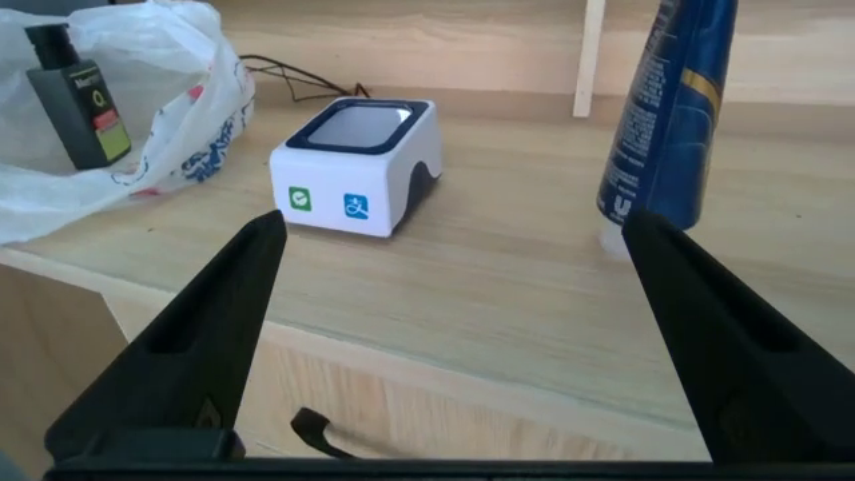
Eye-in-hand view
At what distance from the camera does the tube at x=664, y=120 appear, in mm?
209 millimeters
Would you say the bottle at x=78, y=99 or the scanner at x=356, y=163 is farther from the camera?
The bottle
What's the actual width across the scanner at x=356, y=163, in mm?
137 millimeters
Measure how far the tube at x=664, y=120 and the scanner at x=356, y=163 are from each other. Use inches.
7.1 inches
